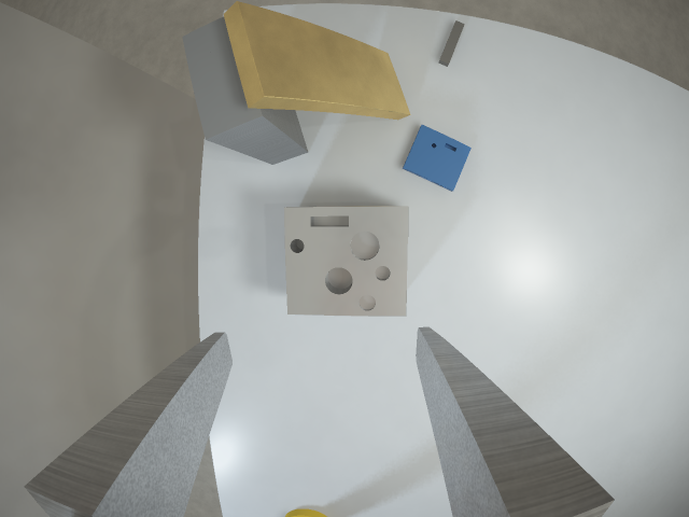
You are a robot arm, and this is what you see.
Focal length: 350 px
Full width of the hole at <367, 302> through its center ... 17 mm
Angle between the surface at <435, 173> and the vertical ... 89 deg
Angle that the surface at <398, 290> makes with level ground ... 0 deg
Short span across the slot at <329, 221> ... 11 mm
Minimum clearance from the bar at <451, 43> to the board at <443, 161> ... 90 mm
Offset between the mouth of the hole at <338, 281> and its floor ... 23 mm
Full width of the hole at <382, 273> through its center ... 15 mm
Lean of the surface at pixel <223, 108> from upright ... 90 deg
